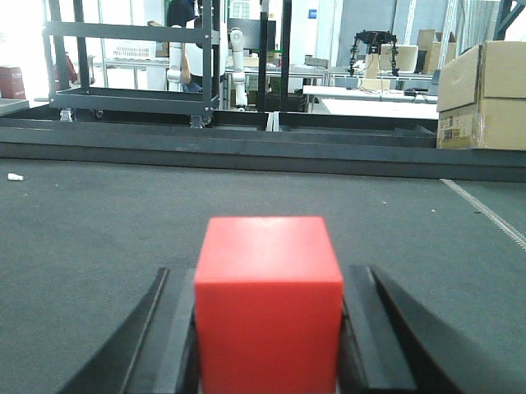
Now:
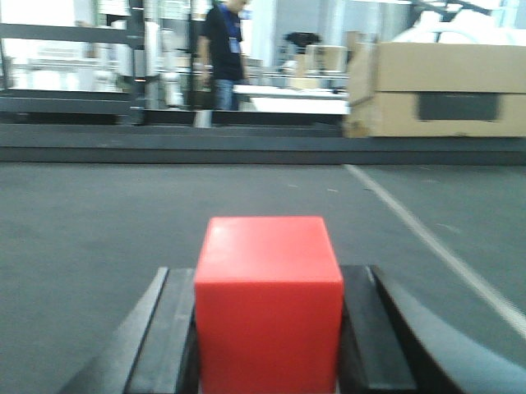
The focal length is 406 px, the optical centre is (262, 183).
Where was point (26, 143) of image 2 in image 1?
[106, 143]
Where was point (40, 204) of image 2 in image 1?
[121, 210]
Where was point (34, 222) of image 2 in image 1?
[115, 231]
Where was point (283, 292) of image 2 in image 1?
moved
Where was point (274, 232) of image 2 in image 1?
moved
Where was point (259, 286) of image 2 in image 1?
moved
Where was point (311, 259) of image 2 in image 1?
moved
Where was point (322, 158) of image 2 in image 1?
[414, 171]
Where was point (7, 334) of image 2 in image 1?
hidden
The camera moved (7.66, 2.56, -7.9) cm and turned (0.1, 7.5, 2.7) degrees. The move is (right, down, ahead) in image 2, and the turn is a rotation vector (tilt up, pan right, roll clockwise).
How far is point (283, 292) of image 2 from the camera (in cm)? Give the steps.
Same point in image 1: it moved, so can't triangulate
Depth by eye ≈ 9.1 cm
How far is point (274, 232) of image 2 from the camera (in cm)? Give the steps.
Same point in image 1: it moved, so can't triangulate
Depth by eye ≈ 11.0 cm
